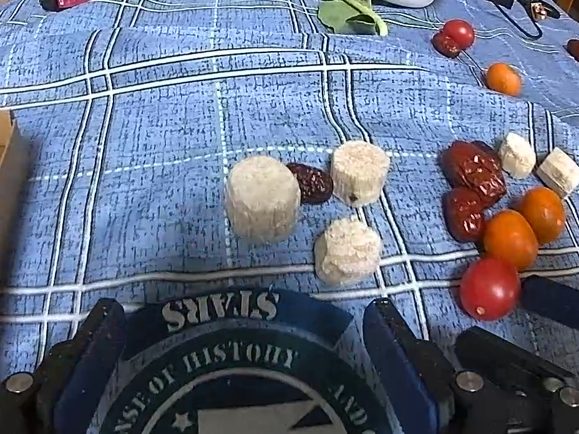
[request] After a horizontal mirror of the image, is the dark round fruit at <314, 181> found to the left or right of the orange at <508, 237>?
1. left
2. right
[reply] 2. right
[request] As a shutter curtain closes across the frame starting from the right, which is hidden last, the dark round fruit at <314, 181> or the orange at <508, 237>?
1. the dark round fruit
2. the orange
[reply] 1. the dark round fruit
